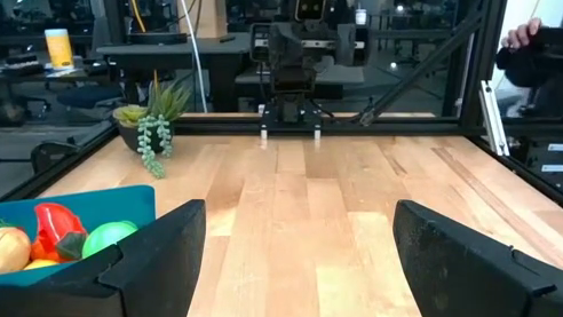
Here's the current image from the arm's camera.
Need depth of the point at (155, 252) from the camera.
roughly 7.3 centimetres
Tell me: the point at (312, 124) or the point at (188, 39), which is nearer the camera?
the point at (312, 124)
depth from camera for the point at (272, 288)
roughly 33.8 centimetres
For this image, determine the depth of the point at (38, 25).
roughly 324.0 centimetres
Please determine whether the point at (228, 21) is closer to the camera than the point at (428, 293). Write 1 for yes and 0 for no.
0
How far is it from the point at (188, 39) over to the point at (38, 25)?
roughly 297.8 centimetres
